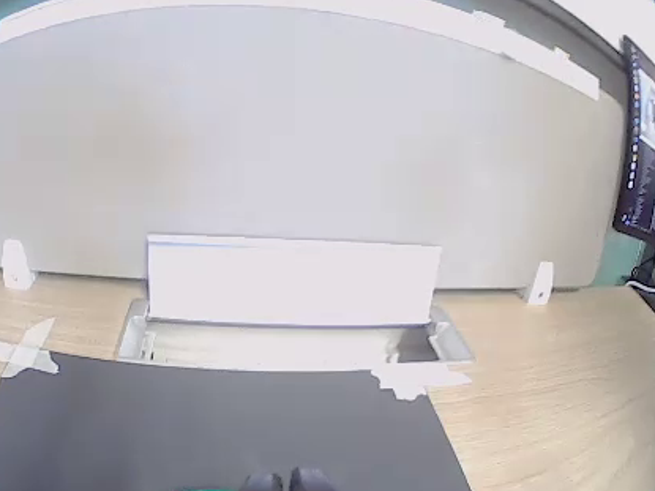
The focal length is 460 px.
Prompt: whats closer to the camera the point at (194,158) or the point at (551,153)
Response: the point at (194,158)

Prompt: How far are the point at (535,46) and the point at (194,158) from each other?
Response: approx. 0.411 metres

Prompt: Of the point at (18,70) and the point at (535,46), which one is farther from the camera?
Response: the point at (535,46)

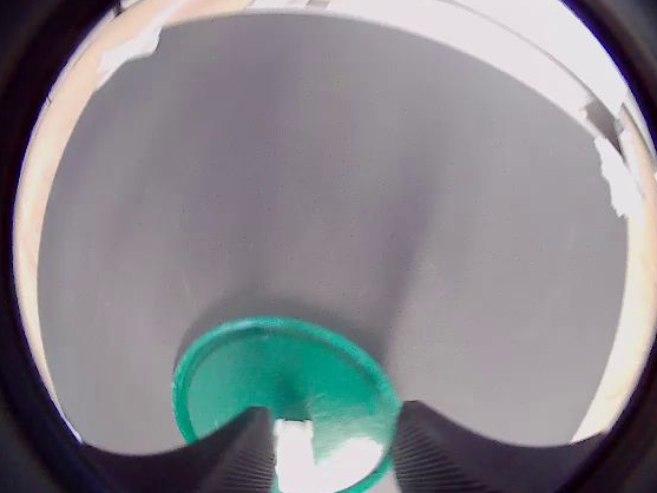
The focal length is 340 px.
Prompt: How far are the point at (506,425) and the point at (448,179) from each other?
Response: approx. 0.110 metres

